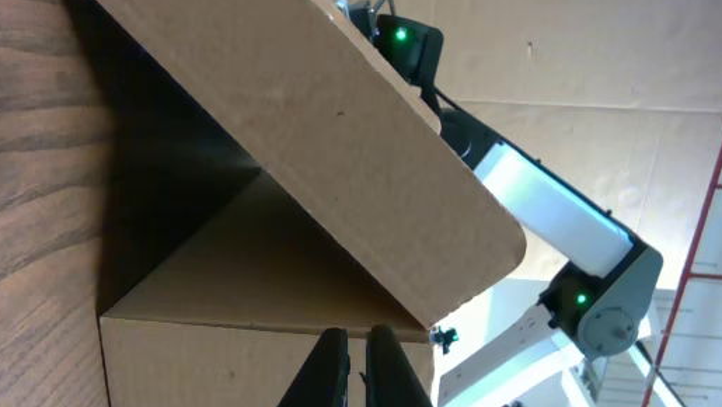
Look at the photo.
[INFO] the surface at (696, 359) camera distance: 341.2cm.
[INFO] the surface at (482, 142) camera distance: 44.3cm.
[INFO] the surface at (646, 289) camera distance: 47.6cm.
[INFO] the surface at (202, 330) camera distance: 13.0cm.
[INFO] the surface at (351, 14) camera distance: 35.7cm.
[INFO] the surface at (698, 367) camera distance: 342.4cm.
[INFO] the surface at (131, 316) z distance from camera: 13.2cm.
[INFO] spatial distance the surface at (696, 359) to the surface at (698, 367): 6.3cm.
